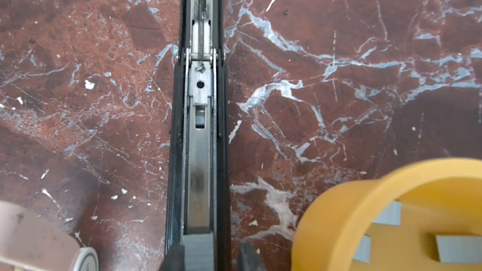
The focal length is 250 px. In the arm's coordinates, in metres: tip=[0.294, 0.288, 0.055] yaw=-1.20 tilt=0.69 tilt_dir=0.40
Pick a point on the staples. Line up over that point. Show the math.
Staples: pixel (460, 247)
Spot straight below the gripper: (205, 248)
Error right in the image ≈ 0.134 m
Error up in the image ≈ -0.008 m
Image right, in the arm's axes = (cos(yaw), sin(yaw)) = (cos(-1.20), sin(-1.20)) = (0.362, -0.932)
Image up, in the arm's axes = (-sin(yaw), cos(yaw)) = (0.932, 0.362)
Move = error right × image right + error up × image up = 0.134 × (0.362, -0.932) + (-0.008) × (0.932, 0.362) = (0.041, -0.128) m
New position = tip + move = (0.294, 0.288) + (0.041, -0.128) = (0.335, 0.160) m
Length of the move = √(0.041² + (-0.128)²) = 0.134 m
Lined up before the move (within 0.02 m)? 0.134 ≥ 0.02, so no
